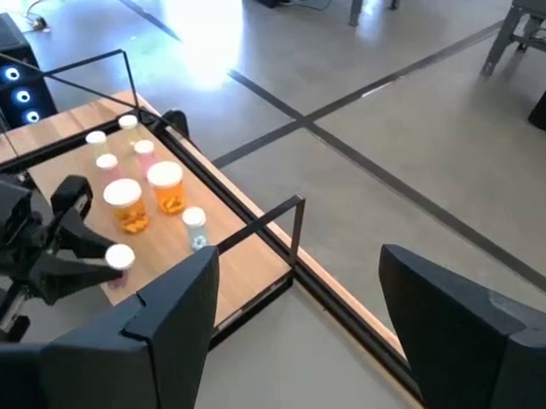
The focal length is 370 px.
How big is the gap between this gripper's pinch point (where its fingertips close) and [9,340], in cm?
34.9

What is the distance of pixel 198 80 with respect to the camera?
2451mm

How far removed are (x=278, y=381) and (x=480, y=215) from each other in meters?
1.615

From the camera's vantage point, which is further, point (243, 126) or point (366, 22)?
point (366, 22)

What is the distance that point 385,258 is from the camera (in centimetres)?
10.7

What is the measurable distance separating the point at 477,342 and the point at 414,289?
22 mm

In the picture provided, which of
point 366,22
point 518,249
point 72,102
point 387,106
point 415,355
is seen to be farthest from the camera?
point 366,22

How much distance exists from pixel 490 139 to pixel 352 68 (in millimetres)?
1035

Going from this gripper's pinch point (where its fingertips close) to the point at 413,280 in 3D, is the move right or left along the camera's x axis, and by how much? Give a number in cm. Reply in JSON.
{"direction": "right", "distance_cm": 2.3}

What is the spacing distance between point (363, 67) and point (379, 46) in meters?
0.396

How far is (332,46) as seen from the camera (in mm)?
2852

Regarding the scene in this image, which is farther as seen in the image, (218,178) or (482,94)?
(482,94)

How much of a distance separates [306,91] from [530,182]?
53.66 inches

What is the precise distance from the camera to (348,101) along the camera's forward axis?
2327mm

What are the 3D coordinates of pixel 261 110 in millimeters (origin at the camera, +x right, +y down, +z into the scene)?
(-71, -563, 2232)

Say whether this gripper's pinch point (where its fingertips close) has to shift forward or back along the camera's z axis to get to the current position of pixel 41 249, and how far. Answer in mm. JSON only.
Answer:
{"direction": "forward", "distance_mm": 263}

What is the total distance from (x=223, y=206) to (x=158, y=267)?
4.96 inches

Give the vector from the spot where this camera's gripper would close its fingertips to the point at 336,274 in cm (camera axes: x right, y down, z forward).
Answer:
(23.9, 25.8, 136.4)

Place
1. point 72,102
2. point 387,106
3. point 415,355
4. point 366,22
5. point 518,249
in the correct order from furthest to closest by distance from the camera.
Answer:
point 366,22 → point 387,106 → point 72,102 → point 518,249 → point 415,355

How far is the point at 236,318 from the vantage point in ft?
1.453

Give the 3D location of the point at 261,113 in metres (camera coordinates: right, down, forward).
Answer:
(-0.071, -0.547, 2.222)

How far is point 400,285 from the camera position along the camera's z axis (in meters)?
0.096

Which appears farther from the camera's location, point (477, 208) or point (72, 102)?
point (72, 102)

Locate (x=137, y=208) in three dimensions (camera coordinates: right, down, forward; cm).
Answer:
(-17.5, 0.5, 47.8)

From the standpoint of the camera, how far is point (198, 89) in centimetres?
237.5

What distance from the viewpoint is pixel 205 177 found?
0.602 m

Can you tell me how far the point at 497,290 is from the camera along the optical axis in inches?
56.89
